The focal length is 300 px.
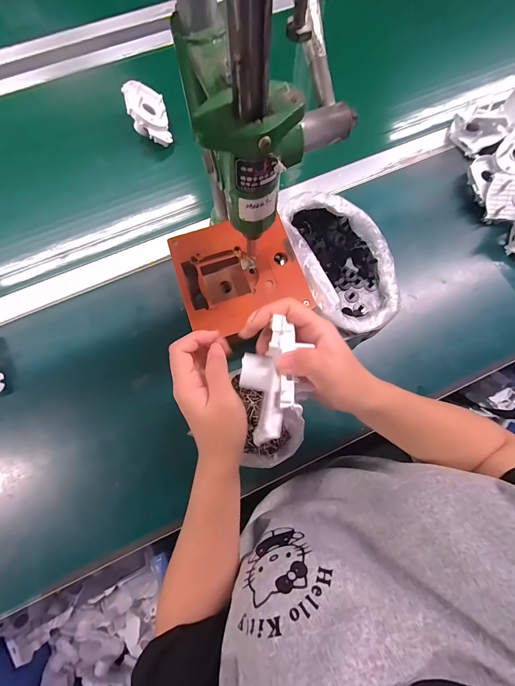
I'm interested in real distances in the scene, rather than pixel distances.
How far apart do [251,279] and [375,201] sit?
0.276 metres

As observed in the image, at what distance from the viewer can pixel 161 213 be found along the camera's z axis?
0.475 meters

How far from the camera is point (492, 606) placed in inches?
7.13

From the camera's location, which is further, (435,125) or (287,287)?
(435,125)

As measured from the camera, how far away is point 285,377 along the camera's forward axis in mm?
225

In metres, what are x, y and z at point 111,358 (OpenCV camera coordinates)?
(-0.207, 0.022, 0.426)

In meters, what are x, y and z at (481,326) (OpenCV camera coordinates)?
(0.323, -0.024, 0.435)

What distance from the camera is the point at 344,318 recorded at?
15.02 inches

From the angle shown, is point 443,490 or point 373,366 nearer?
point 443,490

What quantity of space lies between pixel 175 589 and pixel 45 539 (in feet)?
0.630

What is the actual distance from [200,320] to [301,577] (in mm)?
265

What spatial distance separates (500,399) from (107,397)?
82.9 centimetres

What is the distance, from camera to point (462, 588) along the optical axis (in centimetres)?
19.7

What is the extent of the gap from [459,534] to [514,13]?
1.474 meters

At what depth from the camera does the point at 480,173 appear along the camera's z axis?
18.96 inches

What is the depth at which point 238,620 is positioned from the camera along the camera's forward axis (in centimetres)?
23.8

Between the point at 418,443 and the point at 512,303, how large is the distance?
29.8 cm

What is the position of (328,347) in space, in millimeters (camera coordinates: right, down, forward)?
(58, 3, 242)

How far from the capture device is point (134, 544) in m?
0.364

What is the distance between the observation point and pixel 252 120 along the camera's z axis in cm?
18.6

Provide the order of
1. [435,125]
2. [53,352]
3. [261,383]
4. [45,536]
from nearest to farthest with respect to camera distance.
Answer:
[261,383] → [45,536] → [53,352] → [435,125]

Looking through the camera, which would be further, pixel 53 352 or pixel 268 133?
pixel 53 352

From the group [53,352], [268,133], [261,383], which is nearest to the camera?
[268,133]
